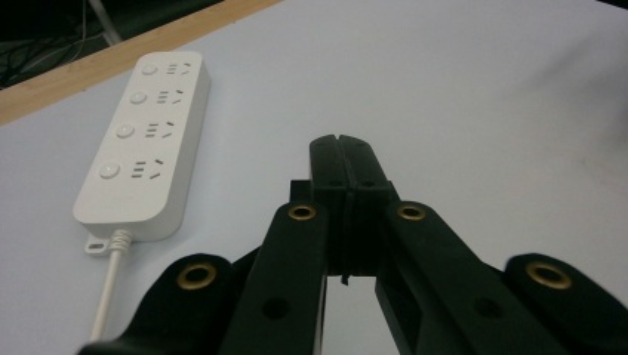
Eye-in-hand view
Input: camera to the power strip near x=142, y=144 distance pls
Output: 26.4 centimetres
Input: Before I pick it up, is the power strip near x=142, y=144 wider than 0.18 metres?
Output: no
